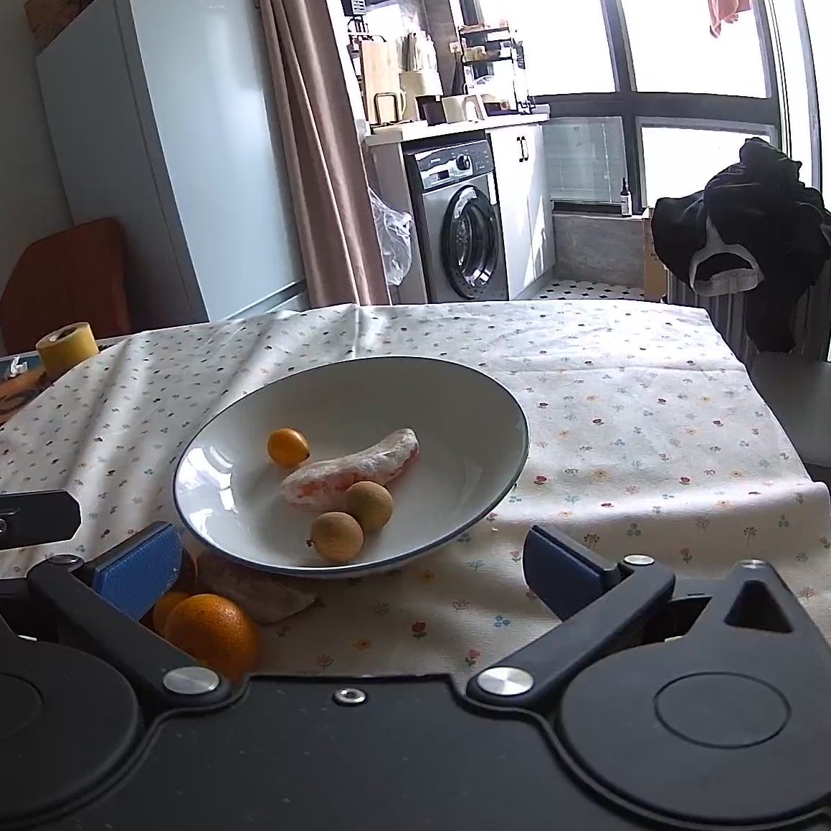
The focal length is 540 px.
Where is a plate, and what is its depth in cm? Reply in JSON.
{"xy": [478, 399], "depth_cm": 33.3}
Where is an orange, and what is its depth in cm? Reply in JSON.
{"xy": [213, 632], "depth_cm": 20.3}
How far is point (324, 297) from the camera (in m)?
1.39
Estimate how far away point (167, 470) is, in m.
0.38
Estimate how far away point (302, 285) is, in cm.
137.7
